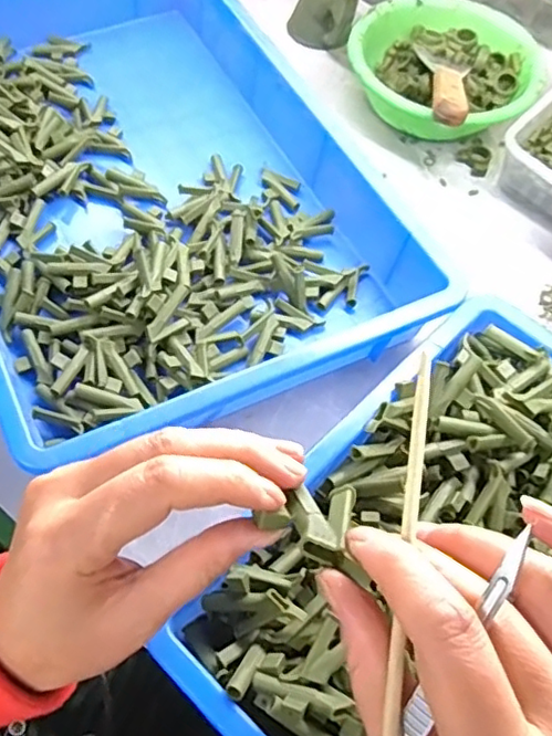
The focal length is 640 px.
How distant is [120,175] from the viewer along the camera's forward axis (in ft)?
2.083

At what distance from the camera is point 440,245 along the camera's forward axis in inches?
22.11

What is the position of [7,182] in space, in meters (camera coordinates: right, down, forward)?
(-0.261, -0.177, 0.601)

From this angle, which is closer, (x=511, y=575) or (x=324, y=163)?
(x=511, y=575)

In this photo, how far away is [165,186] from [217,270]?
0.400 ft

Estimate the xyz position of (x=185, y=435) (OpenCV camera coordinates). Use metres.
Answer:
(-0.034, 0.025, 0.231)

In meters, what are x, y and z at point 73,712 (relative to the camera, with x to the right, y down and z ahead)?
(-0.175, 0.295, 0.519)

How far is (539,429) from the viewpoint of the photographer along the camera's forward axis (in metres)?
0.463

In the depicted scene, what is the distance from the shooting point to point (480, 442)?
1.457 ft

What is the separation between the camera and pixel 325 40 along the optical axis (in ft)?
2.609

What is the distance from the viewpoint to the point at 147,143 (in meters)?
0.684

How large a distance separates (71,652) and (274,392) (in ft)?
1.102

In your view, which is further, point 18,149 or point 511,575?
point 18,149

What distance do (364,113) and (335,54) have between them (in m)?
0.110

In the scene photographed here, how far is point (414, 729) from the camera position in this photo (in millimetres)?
195

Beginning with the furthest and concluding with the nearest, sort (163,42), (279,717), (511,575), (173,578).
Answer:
(163,42)
(279,717)
(173,578)
(511,575)

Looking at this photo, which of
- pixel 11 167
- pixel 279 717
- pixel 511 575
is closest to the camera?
pixel 511 575

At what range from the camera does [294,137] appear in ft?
2.163

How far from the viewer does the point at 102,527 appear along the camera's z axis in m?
0.207

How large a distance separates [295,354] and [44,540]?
0.298 m

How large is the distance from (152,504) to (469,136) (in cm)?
65.0

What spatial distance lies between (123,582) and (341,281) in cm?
41.7

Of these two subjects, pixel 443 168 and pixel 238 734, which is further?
pixel 443 168
